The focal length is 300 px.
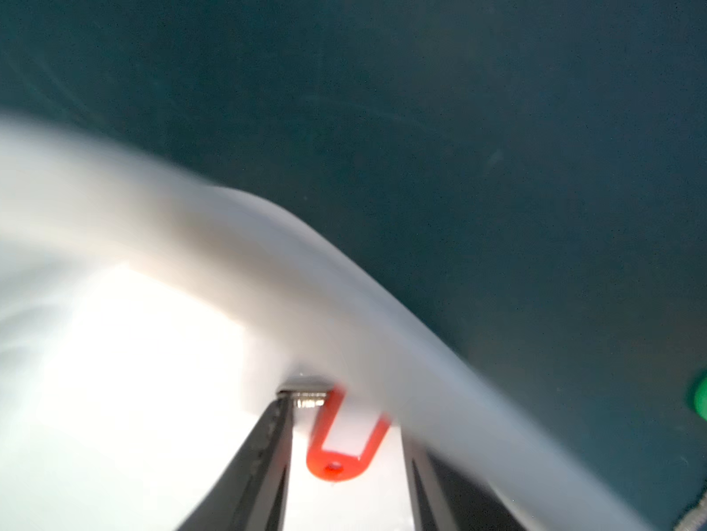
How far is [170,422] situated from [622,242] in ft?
0.50

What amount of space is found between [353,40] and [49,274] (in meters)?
0.10

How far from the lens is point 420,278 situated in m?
0.09

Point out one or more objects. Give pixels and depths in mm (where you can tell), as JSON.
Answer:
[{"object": "box wall", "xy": [329, 285]}, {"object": "orange-tagged key", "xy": [346, 444], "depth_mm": 95}]

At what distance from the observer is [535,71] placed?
0.08 meters

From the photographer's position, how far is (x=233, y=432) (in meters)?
0.10

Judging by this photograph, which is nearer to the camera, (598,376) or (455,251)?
(455,251)

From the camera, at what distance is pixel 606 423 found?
11.9 centimetres

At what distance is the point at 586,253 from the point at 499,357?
0.134ft

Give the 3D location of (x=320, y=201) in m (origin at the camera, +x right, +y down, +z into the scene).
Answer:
(-0.009, -0.017, 0.083)

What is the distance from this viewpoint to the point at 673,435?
4.92 inches

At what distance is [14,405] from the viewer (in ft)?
0.28

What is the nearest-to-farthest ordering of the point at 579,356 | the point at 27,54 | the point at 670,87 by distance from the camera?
the point at 27,54
the point at 670,87
the point at 579,356

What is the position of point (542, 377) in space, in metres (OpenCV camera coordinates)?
(0.066, 0.036, 0.108)

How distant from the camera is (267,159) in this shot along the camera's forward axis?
0.08m

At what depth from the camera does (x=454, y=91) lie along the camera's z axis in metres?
0.08

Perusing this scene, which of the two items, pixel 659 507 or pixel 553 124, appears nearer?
pixel 553 124

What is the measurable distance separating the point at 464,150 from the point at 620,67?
0.154 ft
